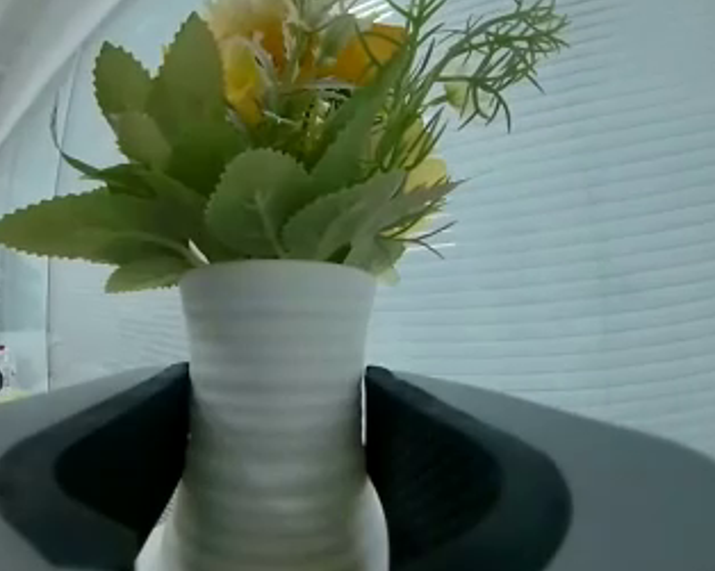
Input: Please identify which of the point at <26, 28> and the point at <228, 324> is nearest the camera.
a) the point at <228, 324>
b) the point at <26, 28>
Output: a
Input: Please identify which of the point at <85, 126> and the point at <404, 412> is nearest the camera.
a) the point at <404, 412>
b) the point at <85, 126>
Output: a
Input: Please identify which of the point at <445, 351> and the point at <103, 317> is nearest the camera.
a) the point at <103, 317>
b) the point at <445, 351>
Output: b
Input: is the point at <399, 437> closer than 5 cm to the camera
a) Yes
b) No
Output: b
Input: Estimate the real-world distance between the point at <26, 28> and the point at <445, 351>.
a) 171.5 cm
b) 53.6 cm
c) 306.7 cm
d) 95.8 cm
Output: c
Input: Measure the straight-line distance from the point at <399, 437> to the point at <85, 126>.
a) 177.7 cm
b) 122.4 cm
c) 374.6 cm
d) 258.0 cm
Output: b
